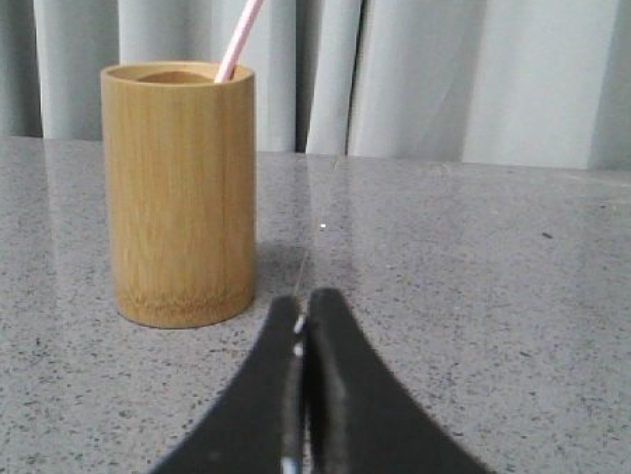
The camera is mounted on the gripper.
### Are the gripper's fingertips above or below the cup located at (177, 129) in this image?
Below.

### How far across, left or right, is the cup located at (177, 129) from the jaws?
Left: 2.5in.

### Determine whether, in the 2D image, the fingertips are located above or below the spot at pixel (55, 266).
Below.

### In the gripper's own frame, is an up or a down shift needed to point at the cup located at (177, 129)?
Down.

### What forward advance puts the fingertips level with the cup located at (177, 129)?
8.3in.

